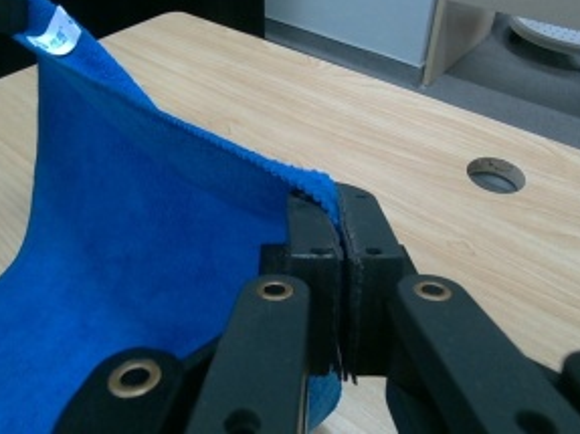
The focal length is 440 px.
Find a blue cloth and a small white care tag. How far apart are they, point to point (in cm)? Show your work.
Blue cloth: at (75, 281), depth ≈ 30.2 cm
Small white care tag: at (57, 41), depth ≈ 26.0 cm
Difference across the image ≈ 15.2 cm
Depth difference = 30.2 − 26.0 = 4.2 cm
Distance = √(difference across the image² + depth difference²) = √(15.2² + 4.2²) = 15.8 cm
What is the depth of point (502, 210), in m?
0.361
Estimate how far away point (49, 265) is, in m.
0.313
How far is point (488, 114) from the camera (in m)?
1.491
